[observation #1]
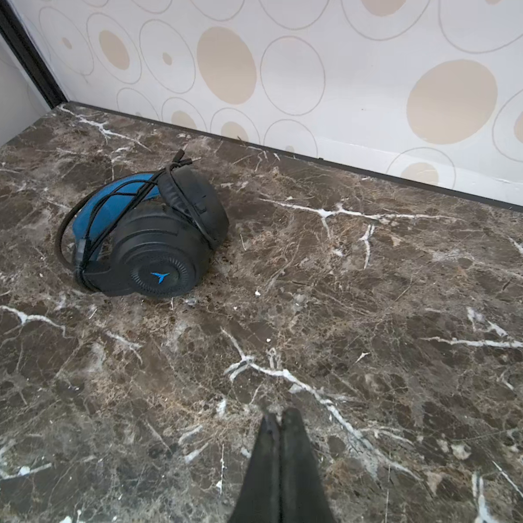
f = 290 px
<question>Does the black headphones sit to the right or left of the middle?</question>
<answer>left</answer>
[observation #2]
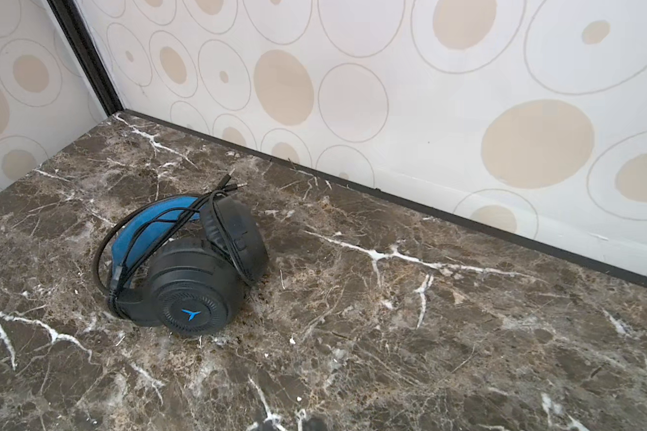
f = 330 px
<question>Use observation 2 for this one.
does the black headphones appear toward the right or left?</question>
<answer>left</answer>
